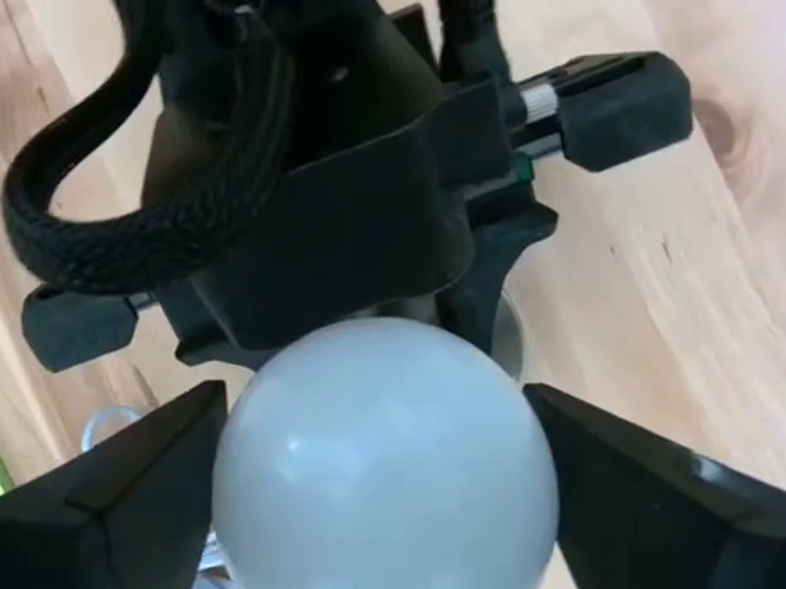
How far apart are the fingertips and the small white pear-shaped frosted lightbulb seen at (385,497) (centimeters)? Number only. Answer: 3.3
